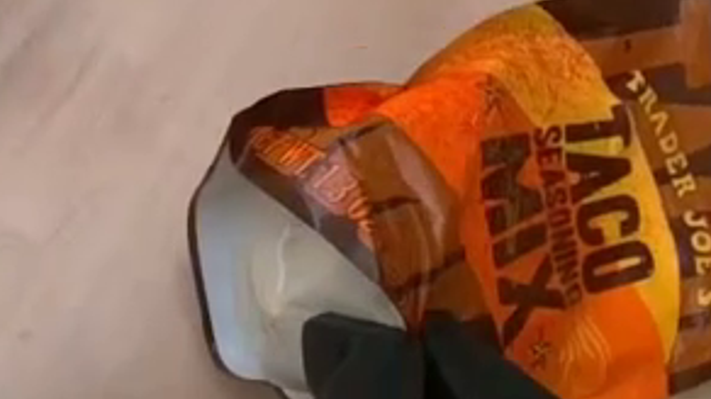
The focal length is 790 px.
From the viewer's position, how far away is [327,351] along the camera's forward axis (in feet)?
0.332

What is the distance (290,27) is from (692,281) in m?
0.088

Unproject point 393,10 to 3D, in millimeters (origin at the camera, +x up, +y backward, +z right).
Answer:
(38, -161, 7)

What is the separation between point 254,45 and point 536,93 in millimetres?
54

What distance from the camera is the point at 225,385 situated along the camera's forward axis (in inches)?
5.10

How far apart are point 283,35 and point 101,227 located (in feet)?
0.167

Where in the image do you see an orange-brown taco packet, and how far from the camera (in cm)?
(573, 215), 12.9 cm

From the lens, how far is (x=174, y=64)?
0.472 ft

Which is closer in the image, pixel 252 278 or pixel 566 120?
pixel 252 278

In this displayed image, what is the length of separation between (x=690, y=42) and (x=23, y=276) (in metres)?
0.125

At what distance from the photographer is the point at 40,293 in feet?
0.410

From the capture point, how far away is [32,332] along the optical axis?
0.123 m

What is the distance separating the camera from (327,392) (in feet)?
0.256

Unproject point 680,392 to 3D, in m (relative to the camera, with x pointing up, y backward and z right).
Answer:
(-0.038, -0.154, 0.063)

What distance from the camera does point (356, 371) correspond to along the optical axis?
0.084 m

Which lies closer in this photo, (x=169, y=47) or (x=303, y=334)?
(x=303, y=334)

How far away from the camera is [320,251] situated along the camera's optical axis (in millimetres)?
102

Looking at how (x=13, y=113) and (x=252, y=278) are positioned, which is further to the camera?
(x=13, y=113)
